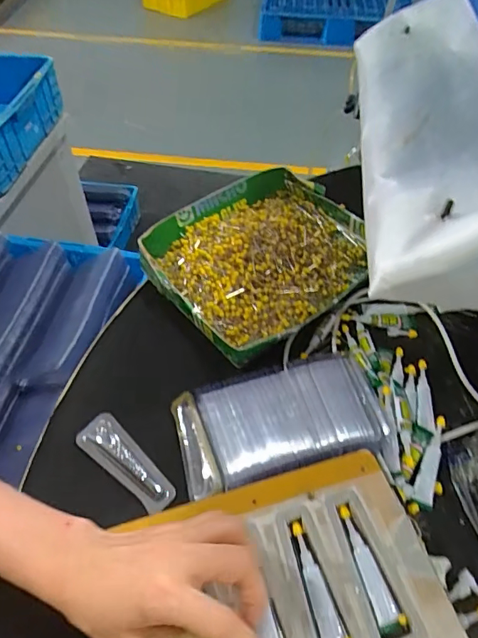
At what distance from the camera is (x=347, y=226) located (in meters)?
0.593

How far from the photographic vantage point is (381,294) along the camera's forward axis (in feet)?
1.128

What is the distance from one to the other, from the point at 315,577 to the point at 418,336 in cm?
27.3

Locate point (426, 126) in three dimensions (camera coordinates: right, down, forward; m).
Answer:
(0.166, -0.170, 0.422)

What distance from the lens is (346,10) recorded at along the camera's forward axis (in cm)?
175.8

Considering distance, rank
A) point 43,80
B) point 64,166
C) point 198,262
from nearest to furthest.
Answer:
point 198,262 → point 43,80 → point 64,166

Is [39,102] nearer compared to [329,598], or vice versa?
[329,598]

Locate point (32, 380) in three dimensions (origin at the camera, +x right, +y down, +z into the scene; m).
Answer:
(-0.280, 0.083, 0.649)

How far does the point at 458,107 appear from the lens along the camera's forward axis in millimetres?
431

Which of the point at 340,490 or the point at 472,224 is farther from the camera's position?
the point at 340,490

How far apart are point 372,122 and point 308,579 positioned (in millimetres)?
392

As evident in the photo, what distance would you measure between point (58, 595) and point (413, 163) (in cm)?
39.6

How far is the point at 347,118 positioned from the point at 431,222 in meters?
0.863

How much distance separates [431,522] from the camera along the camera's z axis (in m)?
0.388

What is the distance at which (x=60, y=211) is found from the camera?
1.171 meters

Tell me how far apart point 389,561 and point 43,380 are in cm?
48.9

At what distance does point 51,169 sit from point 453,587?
1056 millimetres

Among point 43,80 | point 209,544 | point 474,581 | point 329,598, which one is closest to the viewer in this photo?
point 209,544

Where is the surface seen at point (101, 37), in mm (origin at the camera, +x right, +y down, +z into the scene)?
(-443, -909, 1541)

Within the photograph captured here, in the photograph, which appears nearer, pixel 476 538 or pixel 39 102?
pixel 476 538

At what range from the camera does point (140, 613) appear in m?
0.260

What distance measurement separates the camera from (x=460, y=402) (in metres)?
0.454

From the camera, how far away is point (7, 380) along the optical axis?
64.8 cm
